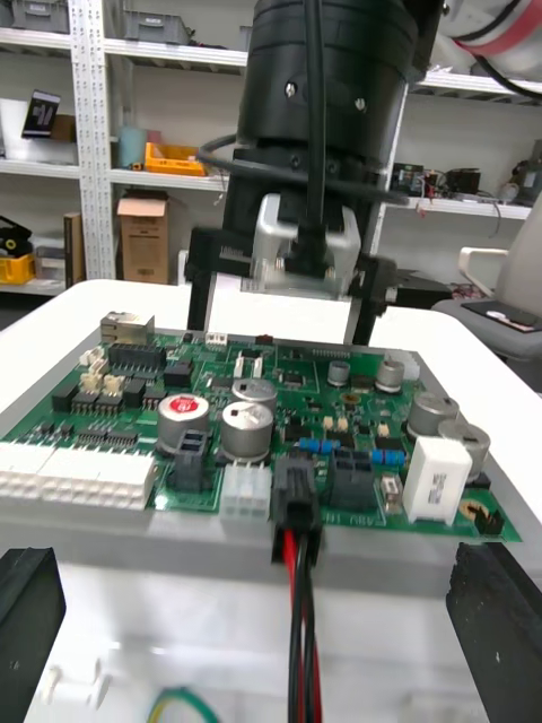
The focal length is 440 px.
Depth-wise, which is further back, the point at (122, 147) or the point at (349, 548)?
The point at (122, 147).
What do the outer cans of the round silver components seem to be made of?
They seem to be made of metal.
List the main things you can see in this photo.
Circuit board, robot arm, wires, shelves, bins, boxes, chair, table
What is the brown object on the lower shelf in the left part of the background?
A cardboard box
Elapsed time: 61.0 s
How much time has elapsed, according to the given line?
The elapsed time is 61.0 seconds.
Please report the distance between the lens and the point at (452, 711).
Around 0.6 feet.
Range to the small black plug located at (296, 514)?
Around 0.4 feet.
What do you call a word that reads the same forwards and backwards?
A palindrome
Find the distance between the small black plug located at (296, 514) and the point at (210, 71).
Around 8.8 feet.
